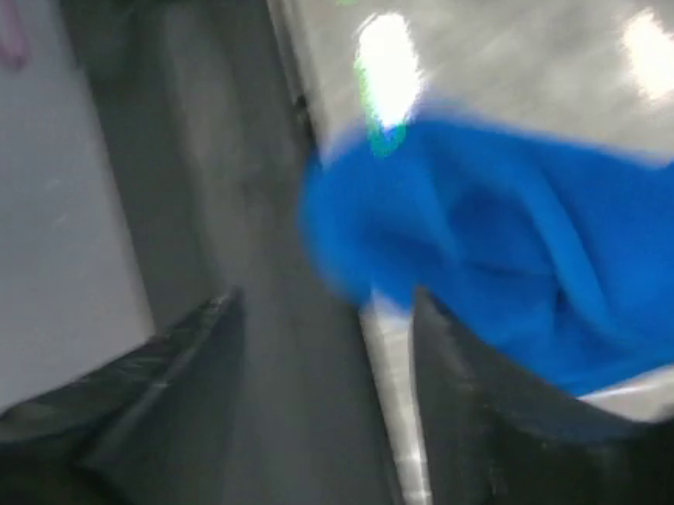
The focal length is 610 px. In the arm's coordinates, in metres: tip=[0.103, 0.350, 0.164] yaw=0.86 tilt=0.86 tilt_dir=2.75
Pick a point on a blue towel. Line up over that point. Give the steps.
Blue towel: at (605, 267)
Going straight down, the gripper lands at: (444, 243)
Gap right in the image ≈ 0.070 m
Gap up in the image ≈ -0.008 m
Image right, in the arm's axes = (cos(yaw), sin(yaw)) = (cos(0.86), sin(0.86)) = (0.652, 0.758)
Image up, in the arm's axes = (-sin(yaw), cos(yaw)) = (-0.758, 0.652)
Move = gap right × image right + gap up × image up = 0.070 × (0.652, 0.758) + (-0.008) × (-0.758, 0.652) = (0.052, 0.048) m
Goal = tip + move = (0.103, 0.350) + (0.052, 0.048) = (0.155, 0.398) m
Distance to move = √(0.052² + 0.048²) = 0.071 m
Lined up to begin with (within 0.02 m)? 0.071 ≥ 0.02, so no
